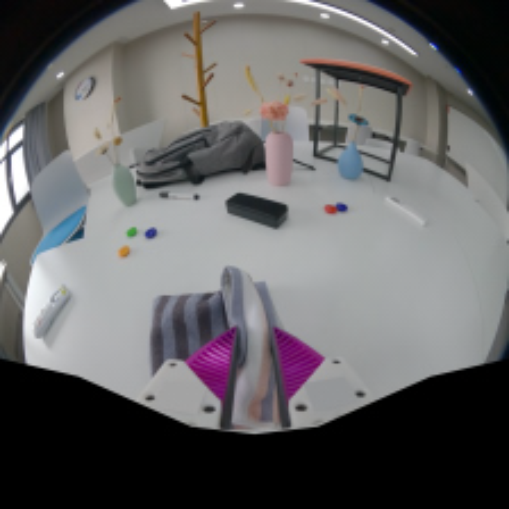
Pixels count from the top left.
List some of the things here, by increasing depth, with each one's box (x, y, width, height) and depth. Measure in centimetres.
1. small orange ball: [118, 245, 12, 12], 35.3 cm
2. black case: [225, 193, 64, 34], 38.3 cm
3. small blue ball: [145, 227, 12, 12], 39.2 cm
4. white marker: [386, 198, 41, 29], 44.6 cm
5. pink vase: [266, 132, 27, 54], 45.4 cm
6. green vase: [111, 164, 25, 43], 47.2 cm
7. blue vase: [339, 141, 25, 39], 53.8 cm
8. gray backpack: [136, 120, 130, 69], 54.3 cm

